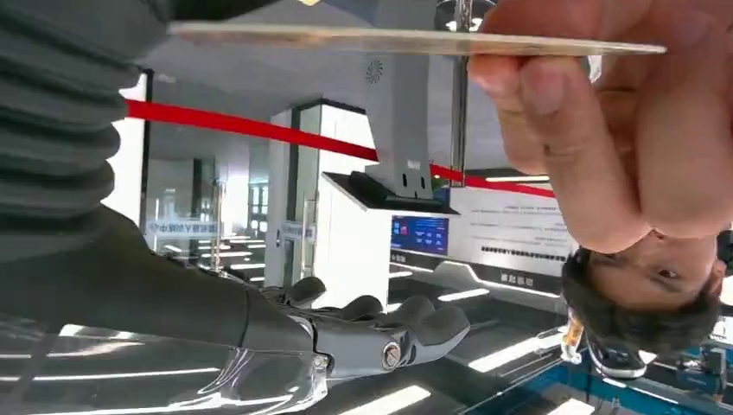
is the point at [564, 249] further away than 11 meters from cam

No.

What's the camera's distance to the point at [573, 354]? [m]

~1.78 meters.

Quick check: how far is the point at [573, 354] from the point at [564, 249]? [m]

~6.16 meters.

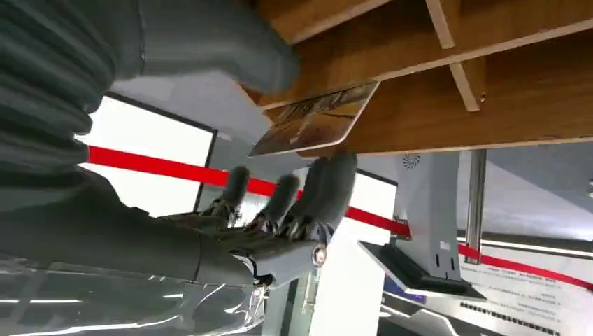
is the point at [301, 167] further away than 3 meters from cam

Yes.

What's the camera's distance to the point at [285, 169]? [m]

~4.37 meters.

Quick check: how far is the point at [274, 159] from the point at [285, 169]? [m]

~0.40 meters.

